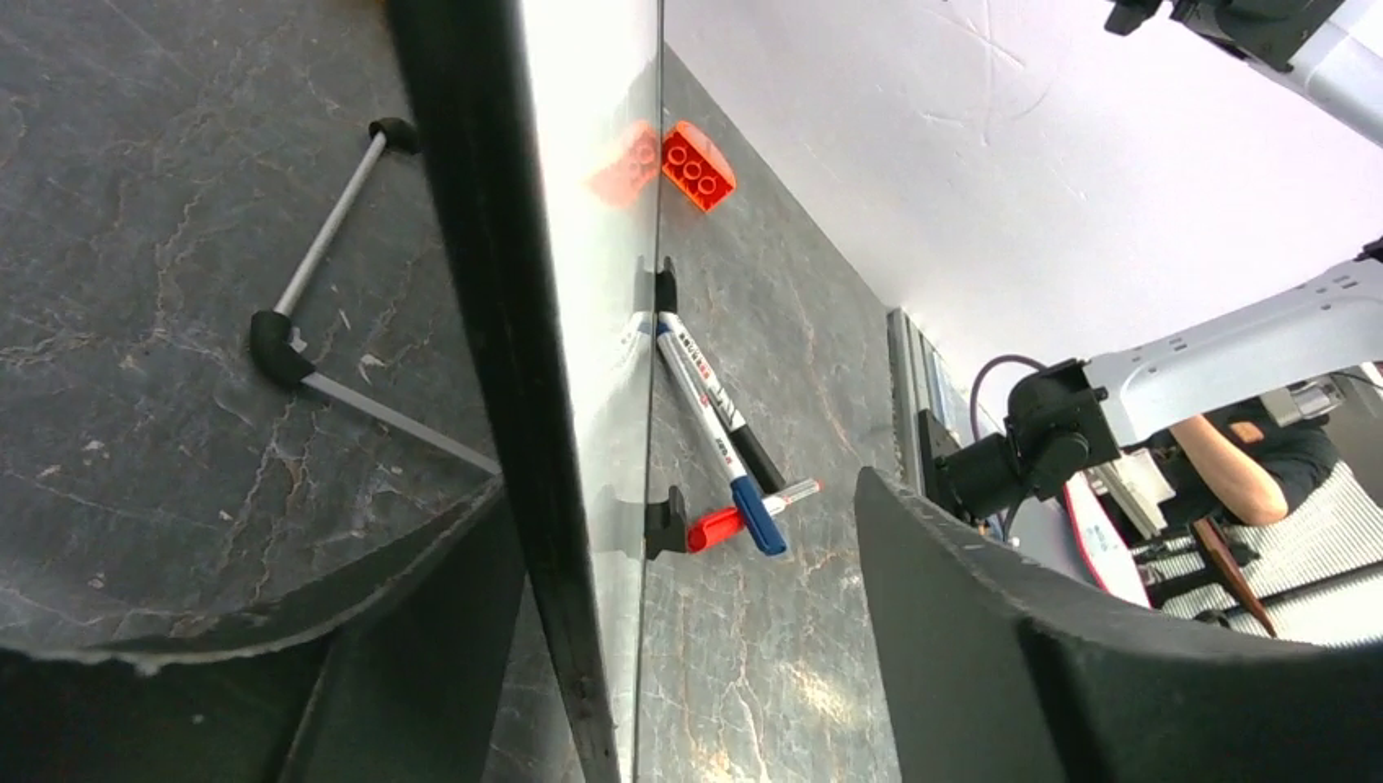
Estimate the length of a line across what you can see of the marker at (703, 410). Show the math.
True span ≈ 14.0 cm
Edge pixels: (660, 323), (775, 555)
Span in pixels = √((775 − 660)² + (555 − 323)²) = 259 px
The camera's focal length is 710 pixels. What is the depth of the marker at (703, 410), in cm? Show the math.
Depth = focal length × true span ÷ span in pixels = 710 × 14.0 ÷ 259 = 38.4 cm
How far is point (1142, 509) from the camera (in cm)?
146.3
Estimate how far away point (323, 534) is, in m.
0.20
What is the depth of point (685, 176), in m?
0.53
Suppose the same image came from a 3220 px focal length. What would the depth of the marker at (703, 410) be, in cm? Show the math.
Depth = focal length × true span ÷ span in pixels = 3220 × 14.0 ÷ 259 = 174.1 cm
